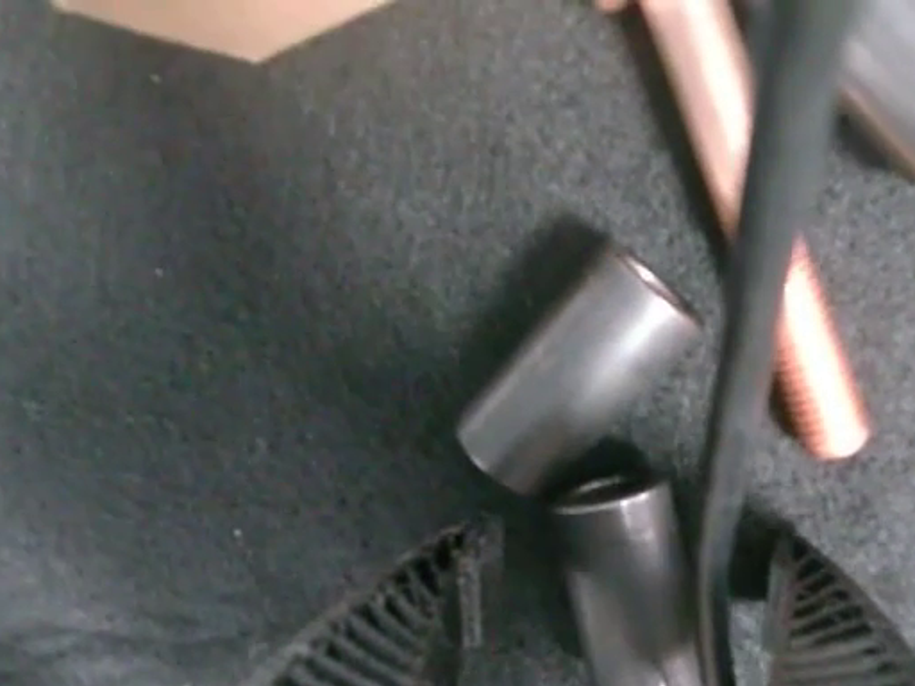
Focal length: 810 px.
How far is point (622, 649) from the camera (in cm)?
12.6
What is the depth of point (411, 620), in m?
0.106
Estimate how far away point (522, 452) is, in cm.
12.9
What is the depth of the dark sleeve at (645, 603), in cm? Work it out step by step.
Actual size ≈ 1.7 cm
Opposite edges: (577, 616), (686, 596)
Size in pixels = √((686 - 577)² + (616 - 596)²) = 111 px
Depth = focal length · actual size / size in pixels = 810 · 1.7 / 111 = 12.4 cm
